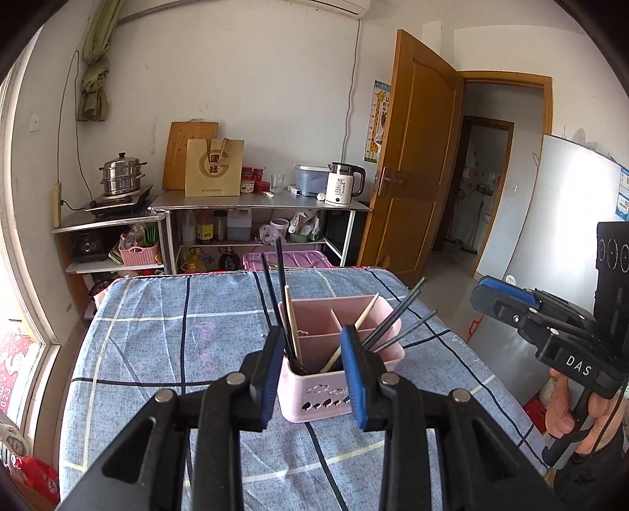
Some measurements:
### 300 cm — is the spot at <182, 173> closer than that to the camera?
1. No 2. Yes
2

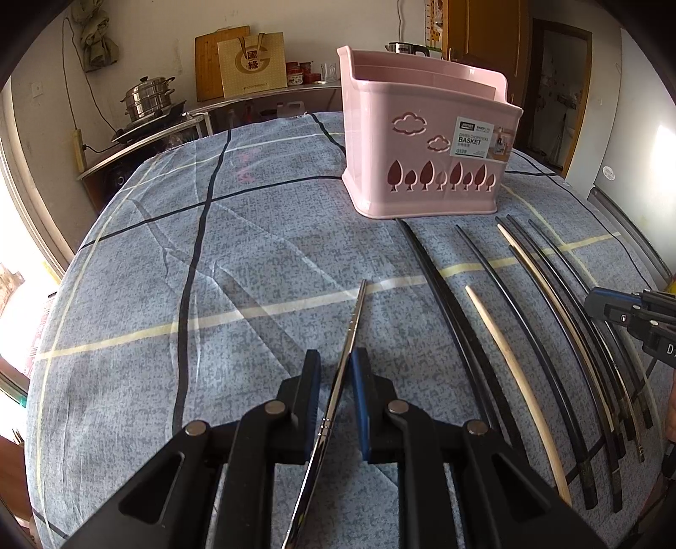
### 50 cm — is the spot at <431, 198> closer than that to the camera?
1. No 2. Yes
2

